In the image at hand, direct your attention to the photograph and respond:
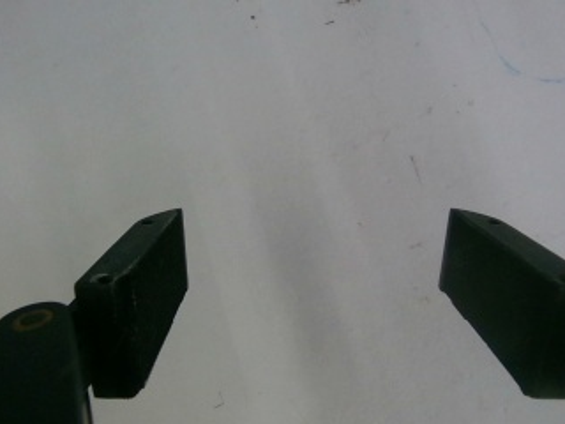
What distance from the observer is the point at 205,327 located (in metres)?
0.19

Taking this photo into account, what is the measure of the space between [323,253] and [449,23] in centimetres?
13.6

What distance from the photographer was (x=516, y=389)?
0.616ft

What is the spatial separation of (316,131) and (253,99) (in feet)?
0.12

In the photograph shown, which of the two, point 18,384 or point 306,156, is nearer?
point 18,384

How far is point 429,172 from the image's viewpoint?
19.5 cm

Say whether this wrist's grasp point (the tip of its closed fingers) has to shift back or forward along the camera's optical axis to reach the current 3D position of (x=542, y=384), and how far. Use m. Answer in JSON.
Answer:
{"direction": "back", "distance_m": 0.040}

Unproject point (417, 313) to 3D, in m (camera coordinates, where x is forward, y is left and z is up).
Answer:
(0.191, -0.067, -0.051)

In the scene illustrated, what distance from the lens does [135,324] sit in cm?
7.1

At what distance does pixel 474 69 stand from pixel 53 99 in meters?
0.22

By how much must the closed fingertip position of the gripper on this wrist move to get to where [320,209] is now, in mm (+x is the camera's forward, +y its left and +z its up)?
(83, -12, 8)

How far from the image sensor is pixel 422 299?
19.2cm

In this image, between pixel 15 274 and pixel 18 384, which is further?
pixel 15 274

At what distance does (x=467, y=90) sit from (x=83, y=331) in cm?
20.2

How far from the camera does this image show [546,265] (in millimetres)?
72

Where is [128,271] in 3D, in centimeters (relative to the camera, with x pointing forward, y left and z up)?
(7.0, 2.8, -1.1)

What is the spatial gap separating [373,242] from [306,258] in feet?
0.11

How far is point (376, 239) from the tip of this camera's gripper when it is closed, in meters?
0.09

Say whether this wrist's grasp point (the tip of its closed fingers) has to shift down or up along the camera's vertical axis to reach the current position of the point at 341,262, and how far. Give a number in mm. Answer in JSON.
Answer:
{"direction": "down", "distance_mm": 19}

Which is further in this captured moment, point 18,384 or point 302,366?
point 302,366

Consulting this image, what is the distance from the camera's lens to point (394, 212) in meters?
0.20

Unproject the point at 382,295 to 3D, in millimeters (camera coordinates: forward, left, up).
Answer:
(192, -50, -42)

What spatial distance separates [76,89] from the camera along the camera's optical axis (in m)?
0.20

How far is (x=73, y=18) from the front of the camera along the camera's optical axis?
0.21 m

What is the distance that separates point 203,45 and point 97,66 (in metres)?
0.06
